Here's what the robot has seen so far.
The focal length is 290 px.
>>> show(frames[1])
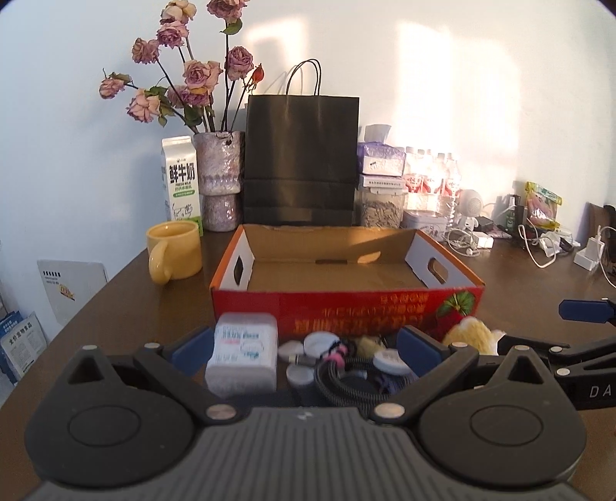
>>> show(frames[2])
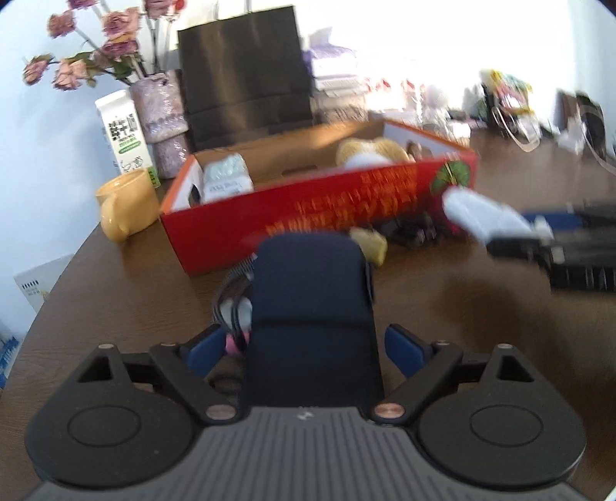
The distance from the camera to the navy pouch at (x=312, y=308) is 14 cm.
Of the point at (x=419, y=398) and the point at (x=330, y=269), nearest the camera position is the point at (x=419, y=398).
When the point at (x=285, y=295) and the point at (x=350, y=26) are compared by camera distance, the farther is the point at (x=350, y=26).
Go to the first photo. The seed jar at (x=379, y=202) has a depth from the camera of 64 cm.
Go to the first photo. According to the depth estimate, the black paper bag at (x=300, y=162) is 62 cm from the camera.
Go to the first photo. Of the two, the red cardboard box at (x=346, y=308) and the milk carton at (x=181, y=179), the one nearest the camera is the red cardboard box.
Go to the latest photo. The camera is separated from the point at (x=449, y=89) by 65 cm.
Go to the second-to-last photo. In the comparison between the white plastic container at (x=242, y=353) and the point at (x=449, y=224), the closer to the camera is the white plastic container at (x=242, y=353).
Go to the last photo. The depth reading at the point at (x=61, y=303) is 26 cm.
